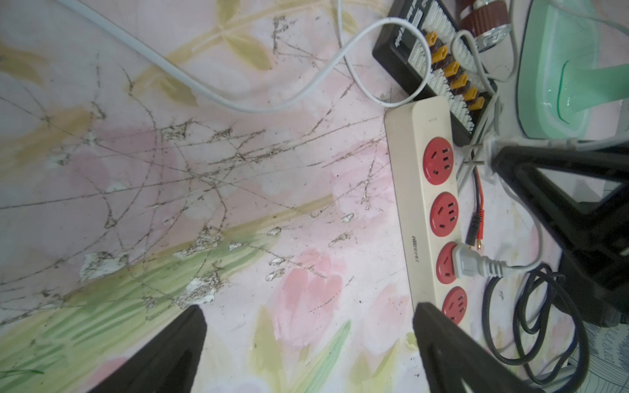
Operator: Tell me how the hand must move, in its own frame, to be at the cream power strip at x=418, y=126.
Robot: Right: 0.084 meters, up: 0.053 meters, forward: 0.112 meters.
